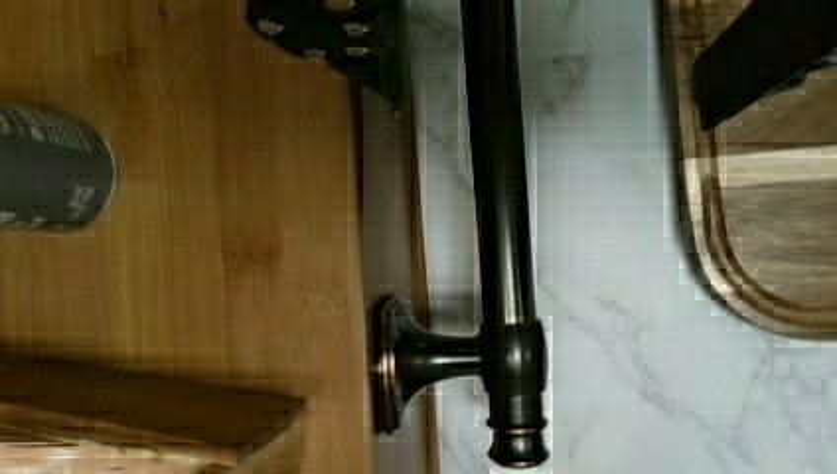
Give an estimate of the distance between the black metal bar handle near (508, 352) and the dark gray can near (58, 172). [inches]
6.6
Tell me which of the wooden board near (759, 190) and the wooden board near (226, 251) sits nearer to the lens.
wooden board near (226, 251)
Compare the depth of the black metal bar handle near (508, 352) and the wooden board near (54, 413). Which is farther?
black metal bar handle
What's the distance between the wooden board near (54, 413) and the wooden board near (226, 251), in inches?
2.7
